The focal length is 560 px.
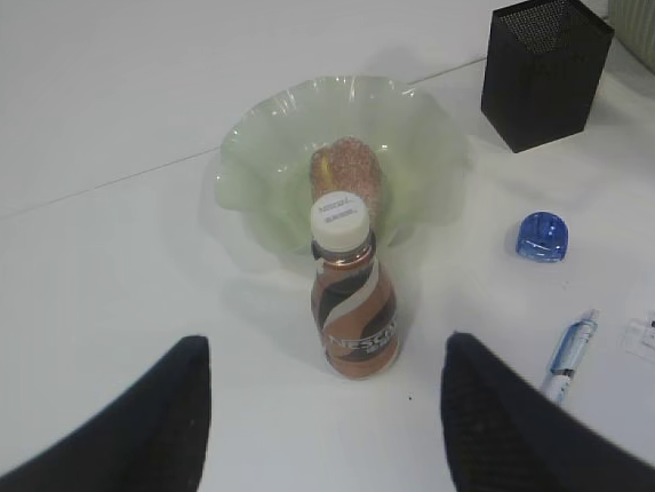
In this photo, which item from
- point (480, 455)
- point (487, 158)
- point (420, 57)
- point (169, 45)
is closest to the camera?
point (480, 455)

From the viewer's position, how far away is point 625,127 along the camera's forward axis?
52.9 cm

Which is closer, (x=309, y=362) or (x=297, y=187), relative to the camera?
(x=309, y=362)

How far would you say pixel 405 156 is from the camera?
1.735ft

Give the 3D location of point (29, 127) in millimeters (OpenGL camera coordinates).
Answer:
(-346, 137, -646)

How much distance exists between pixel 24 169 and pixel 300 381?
15.81 inches

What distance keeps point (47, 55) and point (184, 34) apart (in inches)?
7.34

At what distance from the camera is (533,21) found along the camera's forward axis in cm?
49.2

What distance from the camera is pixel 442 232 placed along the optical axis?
0.485 metres

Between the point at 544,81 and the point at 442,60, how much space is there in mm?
182

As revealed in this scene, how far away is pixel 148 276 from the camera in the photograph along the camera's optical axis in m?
0.497

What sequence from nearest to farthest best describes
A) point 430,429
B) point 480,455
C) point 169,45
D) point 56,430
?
1. point 480,455
2. point 430,429
3. point 56,430
4. point 169,45

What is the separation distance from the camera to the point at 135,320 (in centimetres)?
47.2

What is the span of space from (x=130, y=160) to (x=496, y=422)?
0.565 m

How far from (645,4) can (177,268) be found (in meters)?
0.502

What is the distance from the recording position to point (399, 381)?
0.412 m

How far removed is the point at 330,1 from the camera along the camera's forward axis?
0.723m

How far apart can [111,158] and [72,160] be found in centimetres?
4.4

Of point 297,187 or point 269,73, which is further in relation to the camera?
point 269,73

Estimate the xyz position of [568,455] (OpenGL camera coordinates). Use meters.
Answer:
(0.032, -0.028, -0.077)

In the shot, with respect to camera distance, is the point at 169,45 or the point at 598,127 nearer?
the point at 598,127

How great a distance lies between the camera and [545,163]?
51.6 cm

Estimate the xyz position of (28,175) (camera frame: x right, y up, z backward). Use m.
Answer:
(-0.321, 0.075, -0.598)
